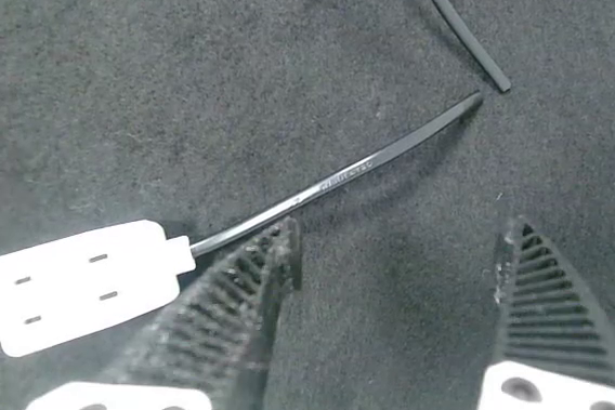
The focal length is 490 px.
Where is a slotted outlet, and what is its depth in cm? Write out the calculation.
Location: (88, 285)
Edge pixels: (77, 235), (104, 328)
Size in pixels = √((104 − 77)² + (328 − 235)²) = 97 px
Actual size ≈ 3.0 cm
Depth = focal length × actual size ÷ size in pixels = 490 × 3.0 ÷ 97 = 15.2 cm
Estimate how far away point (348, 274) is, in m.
0.176
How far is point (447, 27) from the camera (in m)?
0.199
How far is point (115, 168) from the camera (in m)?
0.174
